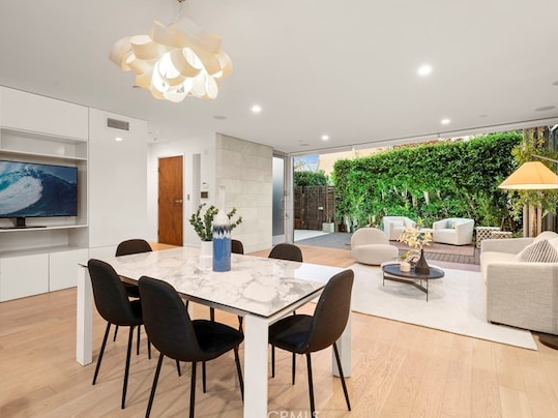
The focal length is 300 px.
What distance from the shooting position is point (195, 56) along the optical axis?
1692 mm

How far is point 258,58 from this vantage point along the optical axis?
278 centimetres

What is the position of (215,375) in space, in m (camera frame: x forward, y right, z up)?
(2.09, -0.44, -1.17)

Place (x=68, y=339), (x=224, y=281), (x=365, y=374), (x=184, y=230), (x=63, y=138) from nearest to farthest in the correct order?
(x=224, y=281) → (x=365, y=374) → (x=68, y=339) → (x=63, y=138) → (x=184, y=230)

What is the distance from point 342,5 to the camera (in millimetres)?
2046

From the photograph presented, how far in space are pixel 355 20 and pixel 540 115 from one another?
4168 millimetres

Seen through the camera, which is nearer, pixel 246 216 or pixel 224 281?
pixel 224 281

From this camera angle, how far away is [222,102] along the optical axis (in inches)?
160

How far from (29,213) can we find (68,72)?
1.87 meters

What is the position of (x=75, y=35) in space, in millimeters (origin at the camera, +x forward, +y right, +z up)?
(2401, -1672, 1421)

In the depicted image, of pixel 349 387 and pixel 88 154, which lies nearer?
pixel 349 387

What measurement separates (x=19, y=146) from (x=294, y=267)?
160 inches

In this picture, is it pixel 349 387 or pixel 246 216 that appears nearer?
pixel 349 387

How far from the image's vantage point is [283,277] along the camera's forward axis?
188cm

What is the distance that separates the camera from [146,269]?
2004mm

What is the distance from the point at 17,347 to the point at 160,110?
3.29m

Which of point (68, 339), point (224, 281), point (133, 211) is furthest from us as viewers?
point (133, 211)

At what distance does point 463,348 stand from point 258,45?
3069 mm

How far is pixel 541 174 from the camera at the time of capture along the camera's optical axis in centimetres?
295

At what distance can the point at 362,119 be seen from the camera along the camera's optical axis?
4833 mm

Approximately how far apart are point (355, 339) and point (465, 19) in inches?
105

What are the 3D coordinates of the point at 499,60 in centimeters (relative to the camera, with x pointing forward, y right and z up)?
(283, 210, 142)

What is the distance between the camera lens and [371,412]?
172 cm
